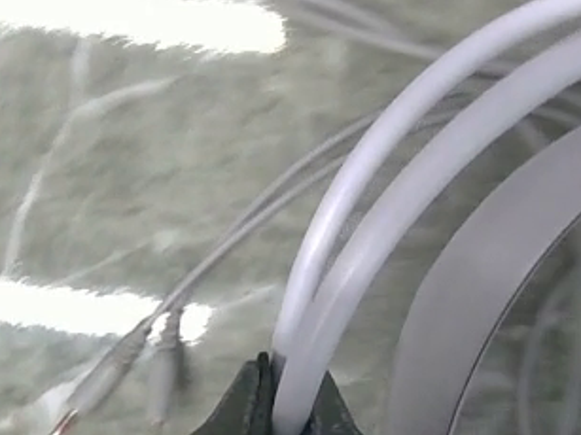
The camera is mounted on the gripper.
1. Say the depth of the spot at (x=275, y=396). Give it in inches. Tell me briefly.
Along the camera's viewing axis, the spot at (x=275, y=396) is 4.6in out.
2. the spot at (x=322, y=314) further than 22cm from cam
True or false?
false
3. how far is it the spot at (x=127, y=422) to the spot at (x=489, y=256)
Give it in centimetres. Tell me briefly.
From the spot at (x=127, y=422) to the spot at (x=489, y=256) it is 15.1cm.
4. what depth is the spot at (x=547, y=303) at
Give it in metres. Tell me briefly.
The distance between the lens and the spot at (x=547, y=303) is 0.228m.
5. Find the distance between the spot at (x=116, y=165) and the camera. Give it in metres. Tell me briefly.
The spot at (x=116, y=165) has a depth from the camera of 0.225m.
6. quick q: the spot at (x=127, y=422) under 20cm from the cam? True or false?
false
